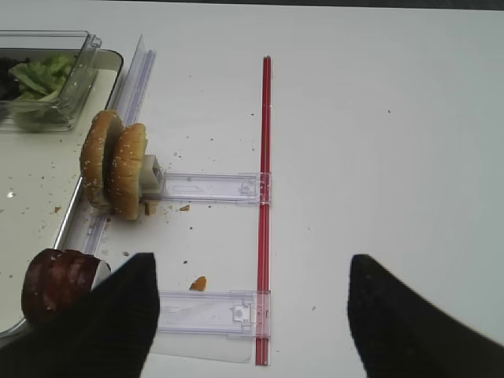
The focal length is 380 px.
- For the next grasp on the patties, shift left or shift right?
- Left for the patties.
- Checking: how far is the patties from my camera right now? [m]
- 0.284 meters.
